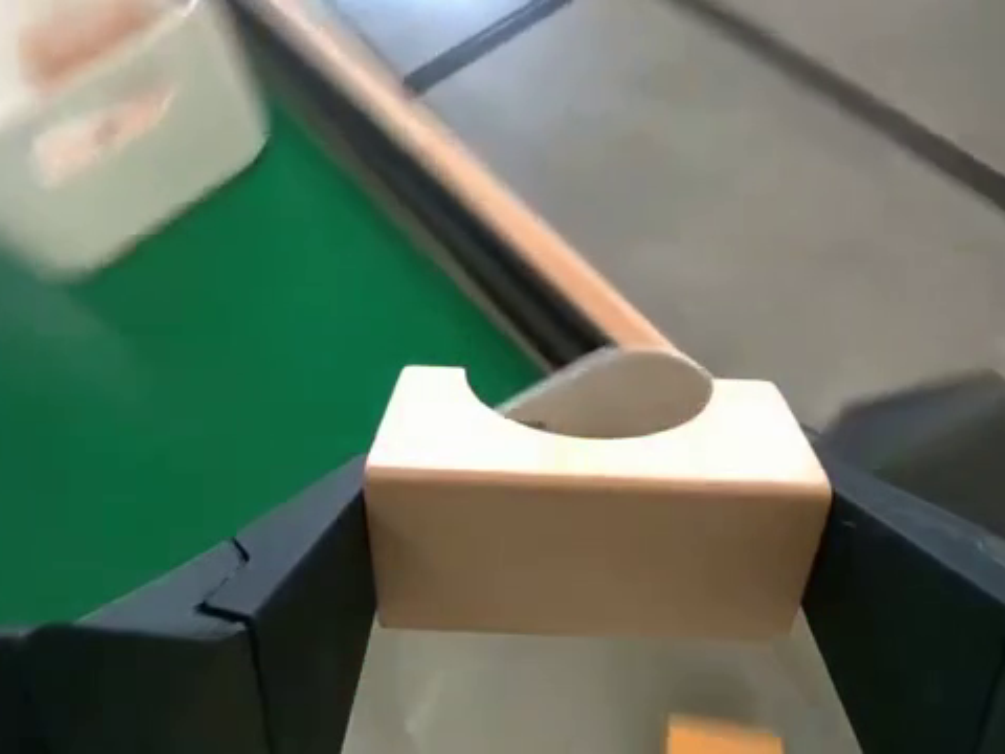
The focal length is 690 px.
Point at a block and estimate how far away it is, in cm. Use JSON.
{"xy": [606, 514], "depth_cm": 9.3}
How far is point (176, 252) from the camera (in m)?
0.32
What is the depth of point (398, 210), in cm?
31.9
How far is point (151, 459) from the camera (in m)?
0.28
